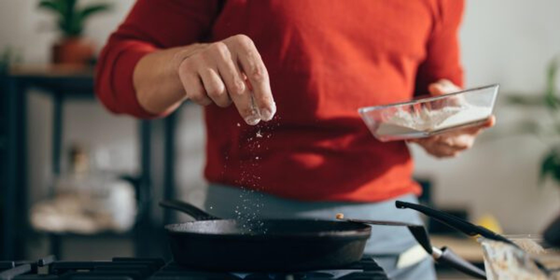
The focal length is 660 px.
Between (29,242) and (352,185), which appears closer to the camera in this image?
(352,185)

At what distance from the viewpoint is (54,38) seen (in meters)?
3.03

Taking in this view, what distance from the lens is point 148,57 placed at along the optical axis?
2.79 ft

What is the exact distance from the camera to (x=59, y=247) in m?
2.90

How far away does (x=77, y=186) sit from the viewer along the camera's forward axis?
2713 mm

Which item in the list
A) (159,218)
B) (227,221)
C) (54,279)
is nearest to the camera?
(54,279)

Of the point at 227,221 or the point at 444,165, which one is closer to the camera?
the point at 227,221

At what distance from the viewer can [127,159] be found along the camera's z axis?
2.99 meters

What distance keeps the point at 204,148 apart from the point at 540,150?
1507 millimetres

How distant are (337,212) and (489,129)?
2.19 metres

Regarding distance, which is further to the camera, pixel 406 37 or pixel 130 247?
pixel 130 247

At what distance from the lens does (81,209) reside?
8.57 feet

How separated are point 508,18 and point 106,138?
6.19 feet

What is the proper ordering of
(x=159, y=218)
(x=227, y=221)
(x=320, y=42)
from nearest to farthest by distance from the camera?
(x=227, y=221) < (x=320, y=42) < (x=159, y=218)

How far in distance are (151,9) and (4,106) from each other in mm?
1962

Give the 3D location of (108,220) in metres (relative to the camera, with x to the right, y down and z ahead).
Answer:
(-0.68, 0.32, 2.60)

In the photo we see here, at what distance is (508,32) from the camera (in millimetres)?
2965

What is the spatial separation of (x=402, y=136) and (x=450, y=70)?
10.8 inches

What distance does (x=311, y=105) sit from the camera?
3.14ft

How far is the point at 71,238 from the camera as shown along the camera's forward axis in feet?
9.80

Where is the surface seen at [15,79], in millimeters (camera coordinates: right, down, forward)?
(-1042, -238, 2602)

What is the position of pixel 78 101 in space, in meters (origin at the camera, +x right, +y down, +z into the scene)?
(-0.91, -0.17, 2.99)

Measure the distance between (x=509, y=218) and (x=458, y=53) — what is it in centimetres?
196
